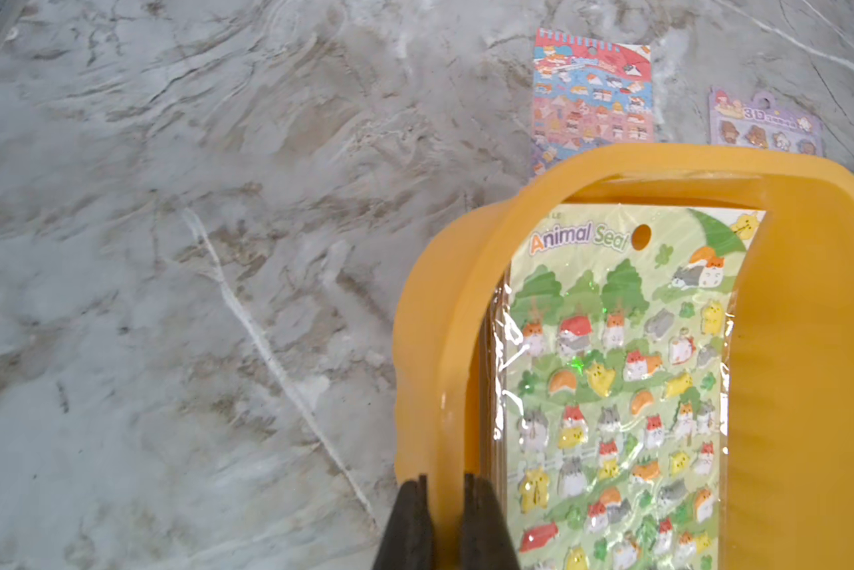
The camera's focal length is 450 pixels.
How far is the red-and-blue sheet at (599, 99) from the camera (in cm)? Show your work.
Real size: about 9.5 cm
Opposite edges: (532, 101), (653, 98)
Size in the image = sqrt((653 - 532)^2 + (101 - 98)^2) = 121 px
Distance = focal length * real size / size in the image = 450 * 9.5 / 121 = 35.3 cm
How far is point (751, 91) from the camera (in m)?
0.357
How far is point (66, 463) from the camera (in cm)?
22.9
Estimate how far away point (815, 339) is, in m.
0.154
